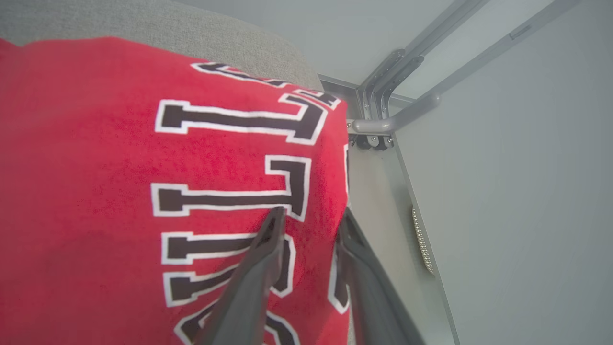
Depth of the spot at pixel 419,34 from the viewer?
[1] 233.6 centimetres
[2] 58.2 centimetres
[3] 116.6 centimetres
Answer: [2] 58.2 centimetres
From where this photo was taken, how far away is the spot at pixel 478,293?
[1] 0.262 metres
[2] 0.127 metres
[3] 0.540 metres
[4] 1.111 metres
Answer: [3] 0.540 metres
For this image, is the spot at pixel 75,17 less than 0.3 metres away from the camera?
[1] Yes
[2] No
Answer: [1] Yes
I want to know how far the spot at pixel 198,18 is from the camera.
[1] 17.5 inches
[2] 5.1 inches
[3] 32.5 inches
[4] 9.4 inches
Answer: [4] 9.4 inches
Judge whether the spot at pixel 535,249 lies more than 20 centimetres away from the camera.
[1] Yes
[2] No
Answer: [1] Yes
